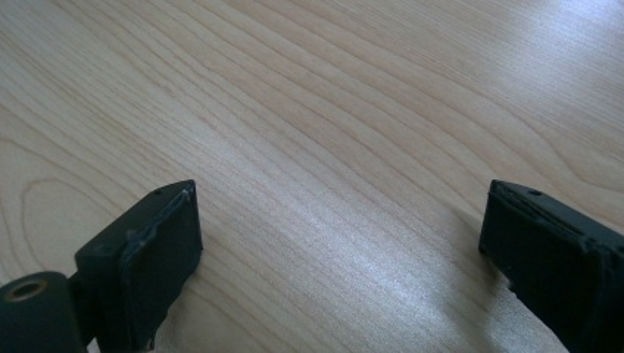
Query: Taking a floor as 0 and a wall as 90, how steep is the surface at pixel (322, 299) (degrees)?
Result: about 0 degrees
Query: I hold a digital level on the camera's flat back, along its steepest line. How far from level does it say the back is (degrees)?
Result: about 27 degrees
